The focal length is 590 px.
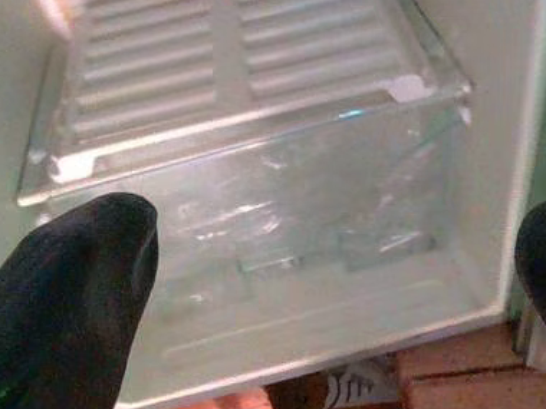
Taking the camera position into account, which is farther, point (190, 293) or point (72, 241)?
point (190, 293)

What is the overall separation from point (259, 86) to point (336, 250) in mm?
218

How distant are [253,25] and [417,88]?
16.6 centimetres

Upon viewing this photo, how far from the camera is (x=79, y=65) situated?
53.5 cm

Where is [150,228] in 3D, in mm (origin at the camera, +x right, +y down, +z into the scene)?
(-20, 4, 98)

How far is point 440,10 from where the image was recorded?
462 millimetres

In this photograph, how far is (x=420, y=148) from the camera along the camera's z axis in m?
0.51

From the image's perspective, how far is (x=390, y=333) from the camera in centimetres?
57.6

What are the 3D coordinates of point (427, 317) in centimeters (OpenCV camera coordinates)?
(15.4, 11.3, 57.8)

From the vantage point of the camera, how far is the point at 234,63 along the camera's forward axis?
0.48 metres

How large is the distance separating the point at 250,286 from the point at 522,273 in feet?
1.76

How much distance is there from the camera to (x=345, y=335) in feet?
1.91

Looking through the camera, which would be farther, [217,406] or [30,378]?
[217,406]

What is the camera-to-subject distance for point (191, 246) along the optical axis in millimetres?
586

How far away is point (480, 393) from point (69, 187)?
1.395 ft

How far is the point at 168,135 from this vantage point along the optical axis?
445 mm

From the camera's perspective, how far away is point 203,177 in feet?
1.68

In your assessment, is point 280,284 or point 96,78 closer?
point 96,78

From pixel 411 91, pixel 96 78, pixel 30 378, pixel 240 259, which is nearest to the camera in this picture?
pixel 30 378

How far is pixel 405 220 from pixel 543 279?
19.73 inches

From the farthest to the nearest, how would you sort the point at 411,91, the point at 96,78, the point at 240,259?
the point at 240,259
the point at 96,78
the point at 411,91

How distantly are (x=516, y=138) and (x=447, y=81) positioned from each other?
74mm

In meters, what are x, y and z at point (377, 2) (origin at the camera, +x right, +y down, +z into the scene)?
(0.091, -0.176, 0.501)
